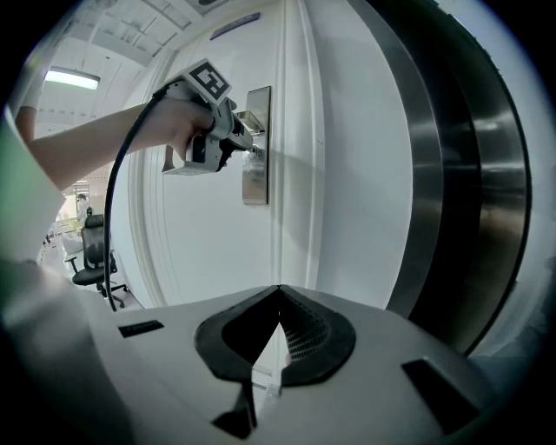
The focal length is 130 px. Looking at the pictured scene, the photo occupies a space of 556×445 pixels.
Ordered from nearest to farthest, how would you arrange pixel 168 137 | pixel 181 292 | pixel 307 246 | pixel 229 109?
pixel 168 137
pixel 229 109
pixel 307 246
pixel 181 292

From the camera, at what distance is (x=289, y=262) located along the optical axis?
265 mm

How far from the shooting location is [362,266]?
23.3cm

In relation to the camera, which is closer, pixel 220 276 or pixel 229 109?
pixel 229 109

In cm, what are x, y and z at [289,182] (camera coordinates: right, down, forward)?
(2.2, -7.4, 24.6)

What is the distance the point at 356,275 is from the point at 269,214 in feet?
0.773

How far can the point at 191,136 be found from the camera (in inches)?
5.06

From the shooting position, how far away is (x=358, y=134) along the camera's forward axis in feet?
0.659

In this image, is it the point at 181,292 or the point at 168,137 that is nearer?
the point at 168,137

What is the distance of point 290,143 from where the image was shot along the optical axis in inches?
9.21

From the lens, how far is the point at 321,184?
21.3 centimetres

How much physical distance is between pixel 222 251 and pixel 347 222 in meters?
0.346

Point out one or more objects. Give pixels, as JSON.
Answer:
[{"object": "bare forearm", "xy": [96, 149]}]

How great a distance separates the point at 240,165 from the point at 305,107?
0.665 ft

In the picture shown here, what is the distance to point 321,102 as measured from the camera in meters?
0.188

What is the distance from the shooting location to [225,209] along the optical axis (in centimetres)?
35.2

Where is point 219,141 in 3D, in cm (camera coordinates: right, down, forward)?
(-8.5, -11.4, 16.3)

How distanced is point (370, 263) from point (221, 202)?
1.287 ft
